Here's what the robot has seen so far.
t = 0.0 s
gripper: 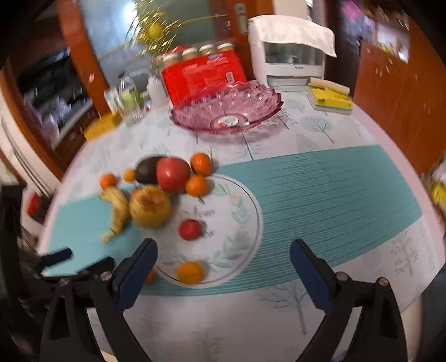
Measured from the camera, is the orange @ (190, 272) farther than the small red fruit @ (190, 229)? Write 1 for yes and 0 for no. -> 0
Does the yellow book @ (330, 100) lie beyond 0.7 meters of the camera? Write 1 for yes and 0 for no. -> 0
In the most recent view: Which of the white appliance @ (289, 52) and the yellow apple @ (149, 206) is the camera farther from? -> The white appliance.
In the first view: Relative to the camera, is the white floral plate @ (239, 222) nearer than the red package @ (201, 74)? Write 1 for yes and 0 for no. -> 1
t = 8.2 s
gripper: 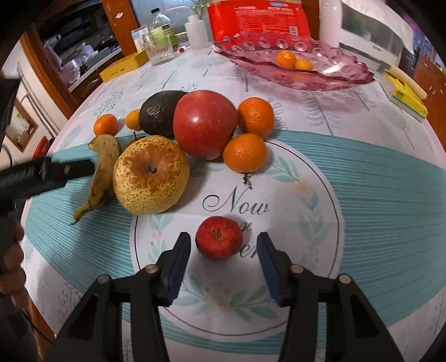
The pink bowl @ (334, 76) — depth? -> About 0.125 meters.
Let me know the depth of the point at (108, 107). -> Roughly 0.290 meters.
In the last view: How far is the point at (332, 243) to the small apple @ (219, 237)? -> Close to 0.098 meters.
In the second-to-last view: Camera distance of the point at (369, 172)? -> It's 0.266 meters away.
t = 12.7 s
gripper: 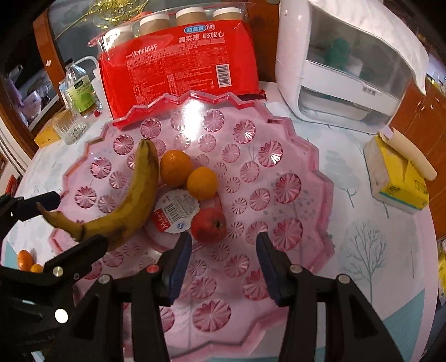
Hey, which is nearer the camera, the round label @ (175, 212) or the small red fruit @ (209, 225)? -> The small red fruit is nearer.
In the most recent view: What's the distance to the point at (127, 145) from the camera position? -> Approximately 0.192 meters.
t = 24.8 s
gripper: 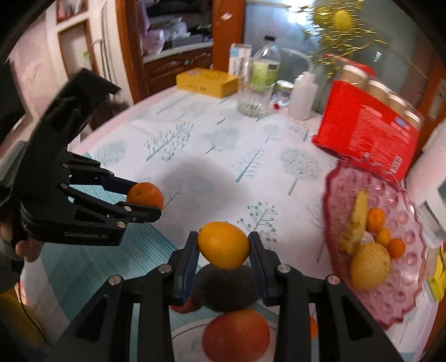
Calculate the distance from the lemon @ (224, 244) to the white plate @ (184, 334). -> ~0.147 meters
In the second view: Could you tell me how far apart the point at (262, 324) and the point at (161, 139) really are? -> Somewhere around 0.170 meters.
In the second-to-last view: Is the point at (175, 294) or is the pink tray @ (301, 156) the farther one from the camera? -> The pink tray @ (301, 156) is deeper.
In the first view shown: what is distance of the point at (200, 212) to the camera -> It's 0.278 meters away.
